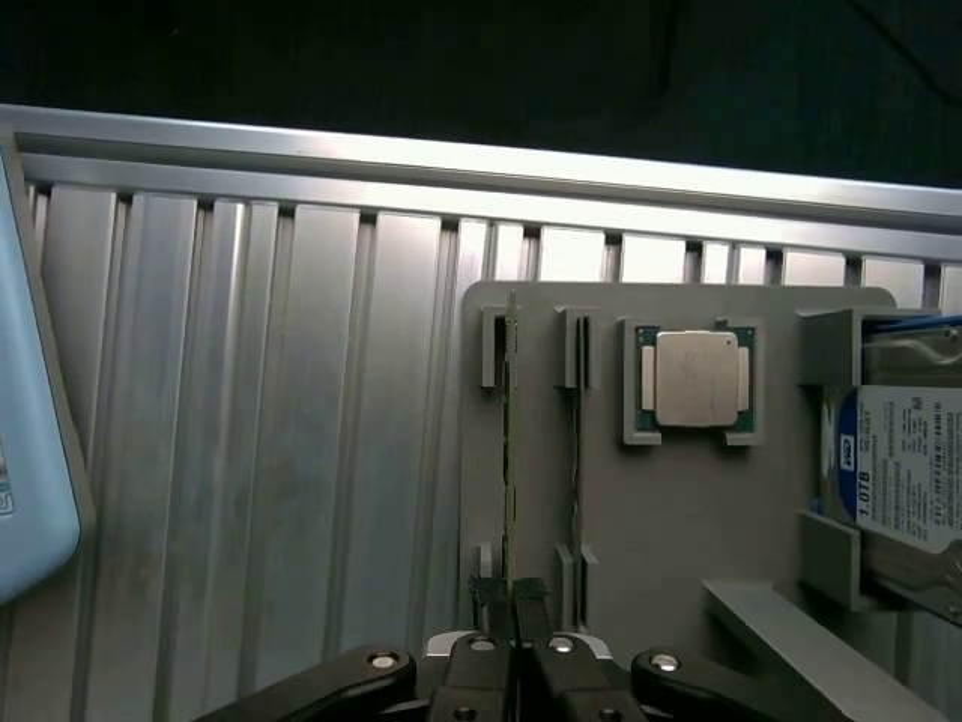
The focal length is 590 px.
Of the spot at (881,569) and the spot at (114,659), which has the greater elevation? the spot at (881,569)
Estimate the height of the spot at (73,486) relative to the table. 34 millimeters
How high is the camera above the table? 284 millimeters
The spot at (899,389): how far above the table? 58 millimeters
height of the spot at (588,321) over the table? 26 millimeters
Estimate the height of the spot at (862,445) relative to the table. 36 millimeters
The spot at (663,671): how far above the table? 185 millimeters
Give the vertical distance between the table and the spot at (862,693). 97 millimeters
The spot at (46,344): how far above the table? 31 millimeters
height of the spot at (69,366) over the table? 0 millimeters
